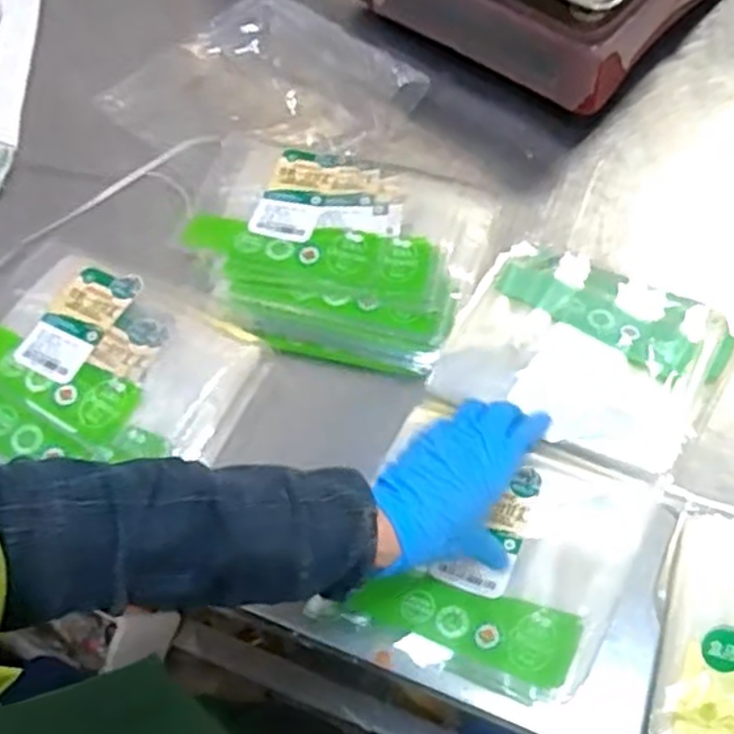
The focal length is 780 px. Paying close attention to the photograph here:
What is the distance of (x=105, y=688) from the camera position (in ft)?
1.05

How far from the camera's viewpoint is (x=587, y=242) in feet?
2.55

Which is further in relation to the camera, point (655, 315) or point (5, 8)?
point (5, 8)

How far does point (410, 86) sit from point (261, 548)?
1.909ft

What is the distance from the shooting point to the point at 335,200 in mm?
785

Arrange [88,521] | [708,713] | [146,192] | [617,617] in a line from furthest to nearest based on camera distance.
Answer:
[146,192] > [617,617] > [708,713] > [88,521]

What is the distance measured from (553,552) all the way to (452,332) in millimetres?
218

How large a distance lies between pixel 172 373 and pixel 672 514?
426mm

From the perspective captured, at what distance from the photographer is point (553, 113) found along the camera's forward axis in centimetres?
87.0

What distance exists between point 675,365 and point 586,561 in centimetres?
20.3

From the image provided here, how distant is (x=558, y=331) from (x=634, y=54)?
353 millimetres

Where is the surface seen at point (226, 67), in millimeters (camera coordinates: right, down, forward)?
(-139, -311, 947)

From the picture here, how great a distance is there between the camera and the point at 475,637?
0.56 meters

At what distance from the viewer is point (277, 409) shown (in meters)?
0.72

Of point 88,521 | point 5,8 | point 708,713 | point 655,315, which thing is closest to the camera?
point 88,521

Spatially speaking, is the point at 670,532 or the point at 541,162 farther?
the point at 541,162

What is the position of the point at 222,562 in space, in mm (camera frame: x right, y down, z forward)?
(-80, 112, 451)

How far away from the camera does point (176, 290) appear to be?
0.74m

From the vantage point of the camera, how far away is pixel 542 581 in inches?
22.64

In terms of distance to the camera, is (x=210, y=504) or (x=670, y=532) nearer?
(x=210, y=504)

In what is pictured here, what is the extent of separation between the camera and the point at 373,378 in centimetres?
71.6

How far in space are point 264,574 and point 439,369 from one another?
0.29 meters

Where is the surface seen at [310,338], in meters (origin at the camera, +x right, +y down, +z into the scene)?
(-0.045, -0.021, 0.723)
